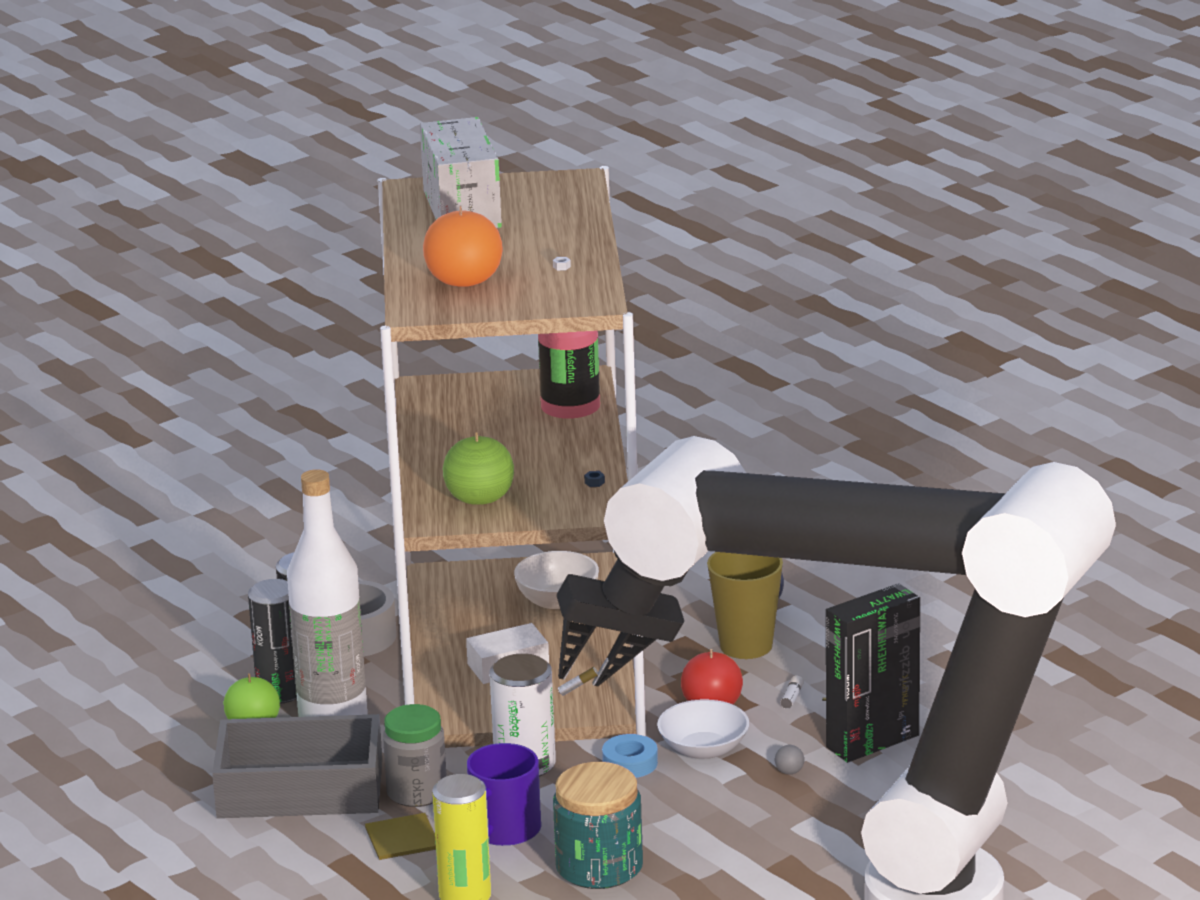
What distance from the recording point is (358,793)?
12.760ft

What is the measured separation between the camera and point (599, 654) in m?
4.148

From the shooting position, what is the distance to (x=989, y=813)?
144.15 inches

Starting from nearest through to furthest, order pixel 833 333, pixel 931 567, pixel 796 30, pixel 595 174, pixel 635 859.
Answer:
1. pixel 931 567
2. pixel 635 859
3. pixel 595 174
4. pixel 833 333
5. pixel 796 30

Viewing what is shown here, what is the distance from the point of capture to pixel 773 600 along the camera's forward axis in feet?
13.564

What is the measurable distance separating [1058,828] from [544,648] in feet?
2.064

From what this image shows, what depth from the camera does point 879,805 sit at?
11.905 feet

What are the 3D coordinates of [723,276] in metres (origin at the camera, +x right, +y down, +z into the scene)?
(0.170, -0.239, 5.087)

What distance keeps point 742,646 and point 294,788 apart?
1.857ft

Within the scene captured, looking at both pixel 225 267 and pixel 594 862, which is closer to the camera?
pixel 594 862

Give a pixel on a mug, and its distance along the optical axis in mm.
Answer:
(509, 791), 3807 mm

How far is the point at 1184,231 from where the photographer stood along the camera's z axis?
5173 mm

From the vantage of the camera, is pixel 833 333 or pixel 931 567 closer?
pixel 931 567

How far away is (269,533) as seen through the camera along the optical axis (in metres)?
4.464

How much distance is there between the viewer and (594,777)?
12.322ft

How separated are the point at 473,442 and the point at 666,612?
30.5cm

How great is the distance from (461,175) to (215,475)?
31.24 inches

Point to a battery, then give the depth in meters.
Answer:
[578, 681], 3.828 meters

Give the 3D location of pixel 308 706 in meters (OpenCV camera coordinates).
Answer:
(-0.318, 0.280, 4.034)
